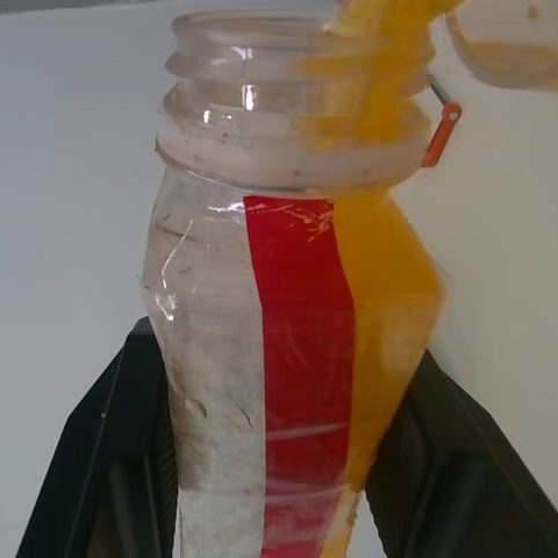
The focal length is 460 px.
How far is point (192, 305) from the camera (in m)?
0.062
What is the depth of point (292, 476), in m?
0.071
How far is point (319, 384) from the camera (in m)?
0.062
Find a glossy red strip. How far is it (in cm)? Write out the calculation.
Pixel: (300, 279)
Endpoints: (265, 378), (353, 373)
Apparent size = sqrt((353 - 265)**2 + (378 - 373)**2) = 88 px
Actual size ~ 1.2 cm
Distance = focal length * actual size / apparent size = 460 * 1.2 / 88 = 6.3 cm
